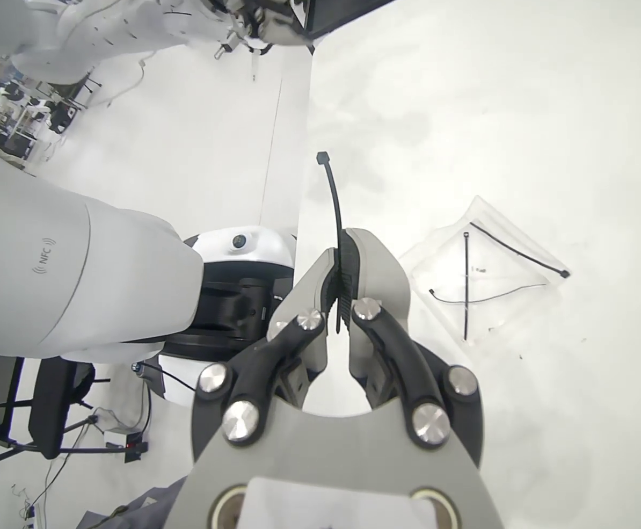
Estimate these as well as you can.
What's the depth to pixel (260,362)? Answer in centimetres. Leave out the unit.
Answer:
7.6
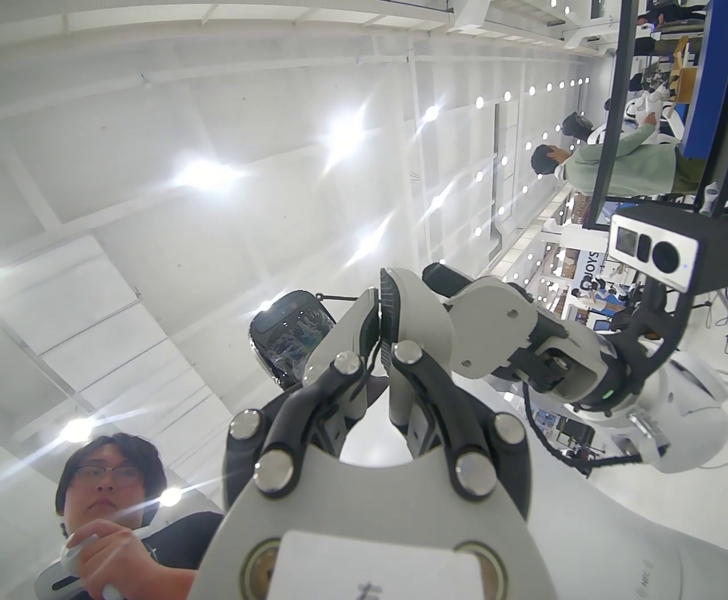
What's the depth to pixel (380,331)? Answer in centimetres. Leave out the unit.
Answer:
11.8
